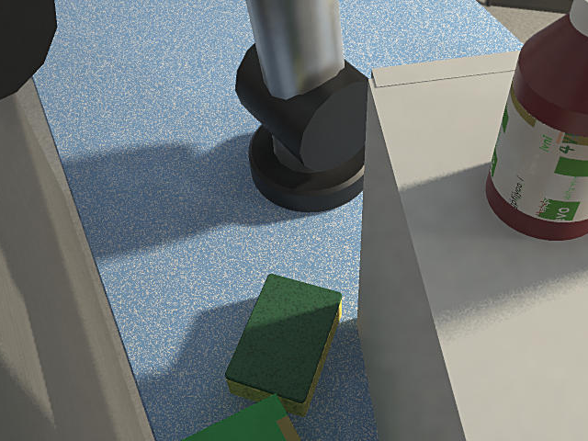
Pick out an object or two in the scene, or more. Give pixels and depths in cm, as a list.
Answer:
- sponge (285,343): 62.0 cm
- bottle (572,119): 28.9 cm

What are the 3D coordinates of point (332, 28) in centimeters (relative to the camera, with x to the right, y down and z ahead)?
(3.3, -16.6, 60.7)

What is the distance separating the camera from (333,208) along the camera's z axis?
0.75 m

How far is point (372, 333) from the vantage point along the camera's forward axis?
558mm

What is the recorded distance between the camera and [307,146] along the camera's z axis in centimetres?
66.5

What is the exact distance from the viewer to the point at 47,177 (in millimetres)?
1636

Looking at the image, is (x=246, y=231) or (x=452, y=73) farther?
(x=246, y=231)

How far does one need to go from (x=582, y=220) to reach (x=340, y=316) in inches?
14.00

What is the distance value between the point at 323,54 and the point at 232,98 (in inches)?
10.57

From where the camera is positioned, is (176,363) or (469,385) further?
(176,363)

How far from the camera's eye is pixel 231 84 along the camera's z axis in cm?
88.6

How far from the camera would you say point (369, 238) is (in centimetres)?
50.7

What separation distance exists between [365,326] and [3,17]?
1.233ft

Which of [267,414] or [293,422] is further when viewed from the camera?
[293,422]

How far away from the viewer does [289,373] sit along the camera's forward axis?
0.60 metres

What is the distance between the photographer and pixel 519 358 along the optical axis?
0.31 m

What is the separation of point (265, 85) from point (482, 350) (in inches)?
16.70

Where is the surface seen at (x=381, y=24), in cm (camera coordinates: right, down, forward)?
(11.7, -26.1, 94.2)
